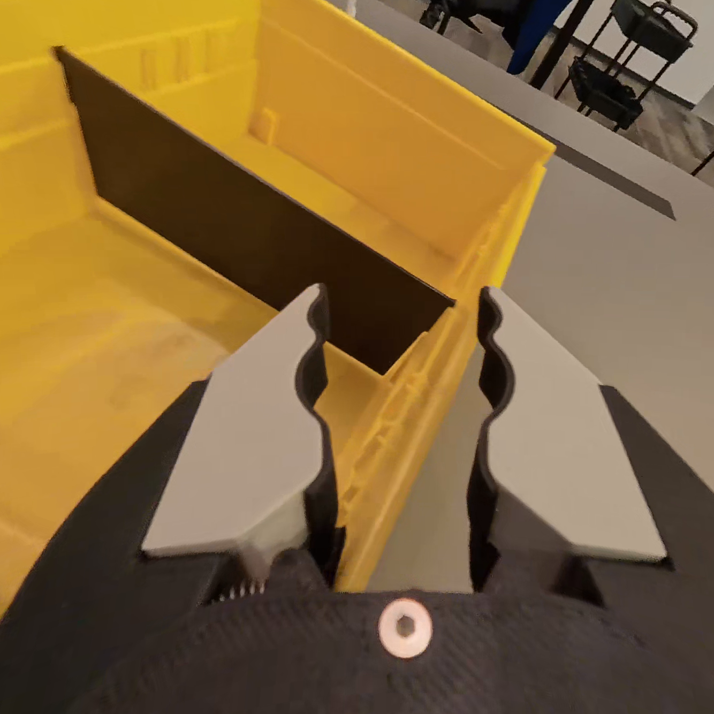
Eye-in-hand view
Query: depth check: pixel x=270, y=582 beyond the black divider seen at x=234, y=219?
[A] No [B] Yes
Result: A
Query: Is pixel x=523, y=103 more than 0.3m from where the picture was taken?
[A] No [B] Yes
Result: B
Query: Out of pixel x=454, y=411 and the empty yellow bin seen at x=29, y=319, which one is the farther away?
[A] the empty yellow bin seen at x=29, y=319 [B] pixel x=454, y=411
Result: B
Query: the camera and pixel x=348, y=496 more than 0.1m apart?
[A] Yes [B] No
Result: A
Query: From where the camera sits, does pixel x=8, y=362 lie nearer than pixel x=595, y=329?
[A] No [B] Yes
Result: B
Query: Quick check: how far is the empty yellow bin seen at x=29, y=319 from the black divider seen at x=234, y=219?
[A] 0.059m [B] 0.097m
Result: B
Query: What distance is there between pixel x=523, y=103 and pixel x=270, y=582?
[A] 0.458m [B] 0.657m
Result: B
